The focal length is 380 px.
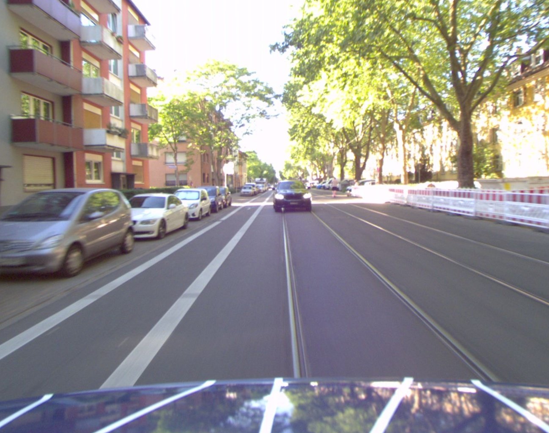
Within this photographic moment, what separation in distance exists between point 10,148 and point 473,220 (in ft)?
60.3

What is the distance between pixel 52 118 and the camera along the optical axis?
18.2 metres

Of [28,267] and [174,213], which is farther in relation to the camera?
[174,213]

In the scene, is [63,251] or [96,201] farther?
[96,201]

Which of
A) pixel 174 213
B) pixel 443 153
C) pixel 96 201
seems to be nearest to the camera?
pixel 96 201

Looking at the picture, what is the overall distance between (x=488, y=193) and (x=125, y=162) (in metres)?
21.7

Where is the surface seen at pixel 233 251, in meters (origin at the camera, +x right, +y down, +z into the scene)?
(-1.02, 0.84, 9.80)

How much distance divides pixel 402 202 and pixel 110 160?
58.9 feet

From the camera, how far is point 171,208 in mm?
12679

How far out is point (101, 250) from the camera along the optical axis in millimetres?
8021

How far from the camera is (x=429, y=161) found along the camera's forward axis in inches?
2107

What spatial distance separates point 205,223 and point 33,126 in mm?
7962

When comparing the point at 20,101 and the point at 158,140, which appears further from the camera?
the point at 158,140

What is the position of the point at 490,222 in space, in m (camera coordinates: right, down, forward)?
(8.16, 0.17, 14.43)

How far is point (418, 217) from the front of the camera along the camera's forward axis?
16.3 meters

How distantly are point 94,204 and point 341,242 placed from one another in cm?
614

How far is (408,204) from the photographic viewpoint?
2247cm

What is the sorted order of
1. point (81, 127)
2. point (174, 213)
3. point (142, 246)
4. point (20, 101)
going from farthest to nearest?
point (81, 127) > point (20, 101) > point (174, 213) > point (142, 246)

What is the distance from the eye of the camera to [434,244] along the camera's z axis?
9.61 m

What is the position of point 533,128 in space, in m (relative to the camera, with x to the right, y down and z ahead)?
(22.83, -7.81, 33.00)

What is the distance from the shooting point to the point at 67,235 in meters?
6.92

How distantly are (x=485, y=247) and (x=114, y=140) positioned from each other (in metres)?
18.9

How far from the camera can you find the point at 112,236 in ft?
28.1
